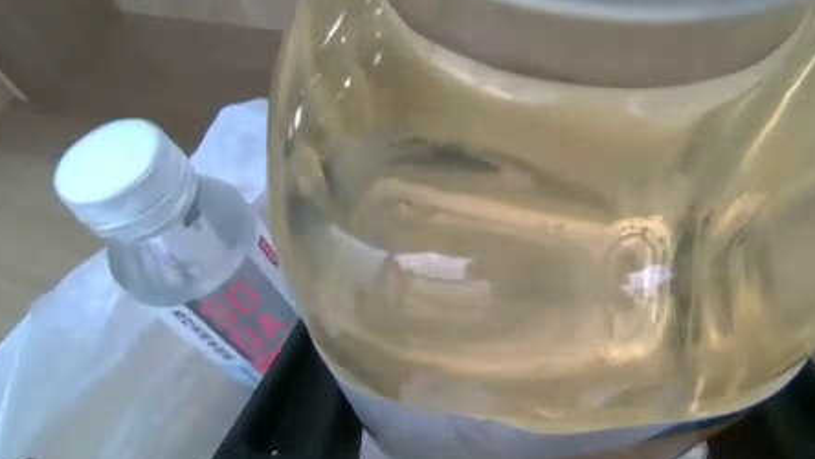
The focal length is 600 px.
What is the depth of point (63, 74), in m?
0.561
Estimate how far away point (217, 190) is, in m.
0.211
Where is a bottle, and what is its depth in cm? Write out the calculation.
Pixel: (175, 221)
Endpoints: (136, 298), (227, 185)
Span in the image = √((227 - 136)² + (298 - 185)²) = 145 px
Real span ≈ 5.2 cm
Depth = focal length · real span / span in the image = 600 · 5.2 / 145 = 21.5 cm
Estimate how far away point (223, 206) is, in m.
0.212
